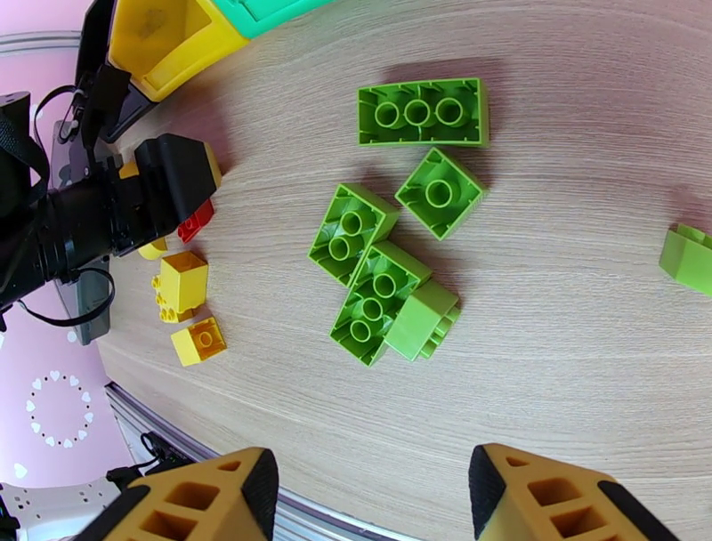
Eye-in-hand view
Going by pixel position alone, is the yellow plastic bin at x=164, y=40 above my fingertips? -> Yes.
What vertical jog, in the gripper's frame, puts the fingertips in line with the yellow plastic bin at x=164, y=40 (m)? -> Move 0.164 m up.
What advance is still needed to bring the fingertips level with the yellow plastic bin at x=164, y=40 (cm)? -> The yellow plastic bin at x=164, y=40 is 24.7 cm ahead.
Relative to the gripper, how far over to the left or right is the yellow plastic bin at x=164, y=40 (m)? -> It's 0.180 m to the left.
